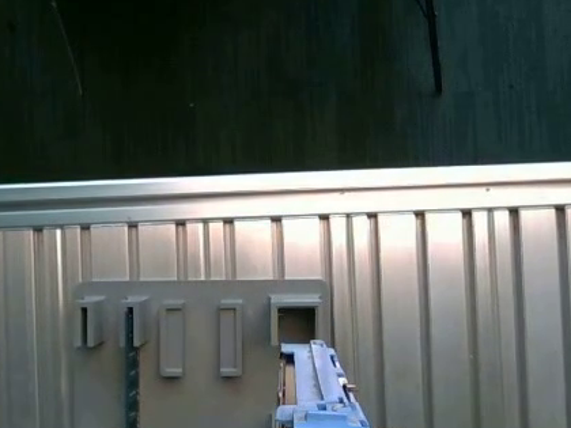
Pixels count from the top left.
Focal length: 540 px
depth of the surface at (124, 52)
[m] around 1.29 m
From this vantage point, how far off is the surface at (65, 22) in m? around 1.30 m
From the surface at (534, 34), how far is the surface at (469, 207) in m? around 1.04 m
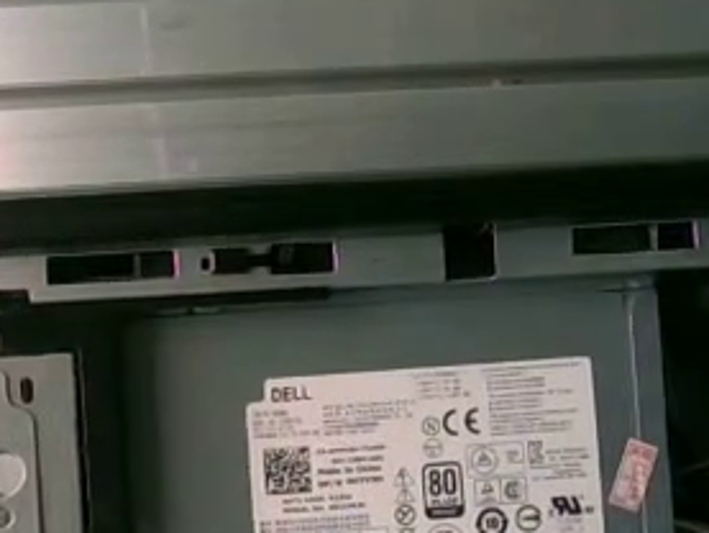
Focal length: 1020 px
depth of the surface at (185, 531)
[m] around 0.21 m
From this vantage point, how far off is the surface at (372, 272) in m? around 0.22 m
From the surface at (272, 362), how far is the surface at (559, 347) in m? around 0.06 m
